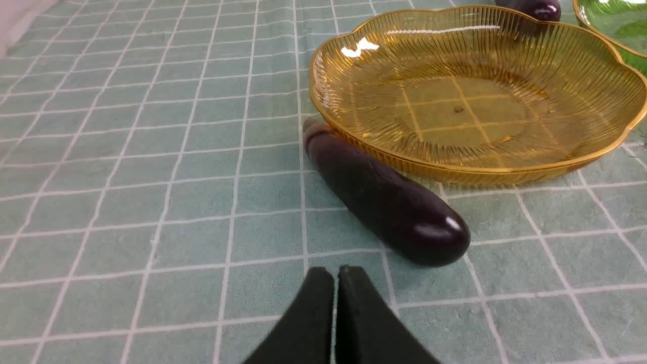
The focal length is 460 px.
Which object lies further away from the lens, the spot at pixel (617,260) or the spot at pixel (280,41)?
Answer:
the spot at pixel (280,41)
Which object lies further away from the lens, the spot at pixel (547,348) or the spot at pixel (426,162)?
Answer:
the spot at pixel (426,162)
Which object lies further away from the lens, the spot at pixel (244,211) or the spot at pixel (210,31)?
Answer:
the spot at pixel (210,31)
If I'm looking through this camera, how far away is the spot at pixel (100,317)?
Answer:
10.0 in
Between the spot at pixel (210,31) and the spot at pixel (426,162), what's the distance?
Answer:
14.3 in
Could you tell me how far apart the spot at pixel (280,41) and the spot at pixel (617,260) really are?
Answer:
15.1 in
